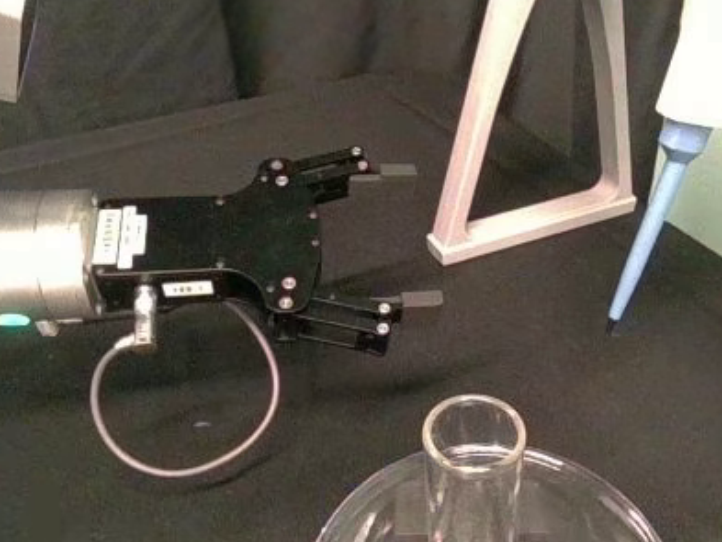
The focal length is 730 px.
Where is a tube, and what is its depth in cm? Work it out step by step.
Position in the image: (473, 434)
Opposite edges: (430, 522), (515, 522)
Apparent size = 515 - 430 = 85 px
Physical size ~ 1.6 cm
Depth = focal length * physical size / apparent size = 730 * 1.6 / 85 = 13.7 cm
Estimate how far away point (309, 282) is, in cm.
31.1
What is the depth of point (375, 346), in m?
0.321
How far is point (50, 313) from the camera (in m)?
0.306
